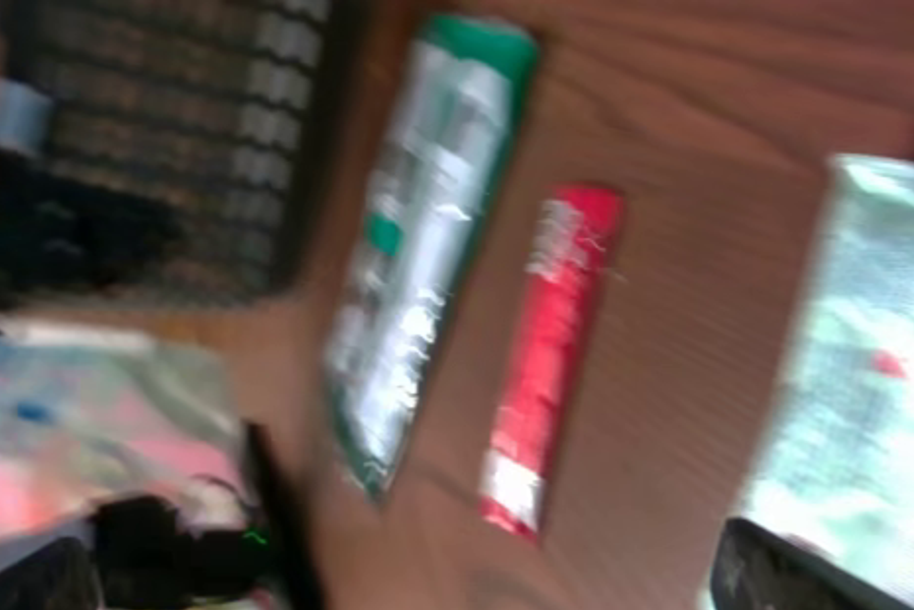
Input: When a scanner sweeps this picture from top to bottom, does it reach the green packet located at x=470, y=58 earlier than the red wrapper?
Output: Yes.
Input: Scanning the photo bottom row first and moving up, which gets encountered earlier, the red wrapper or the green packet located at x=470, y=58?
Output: The red wrapper.
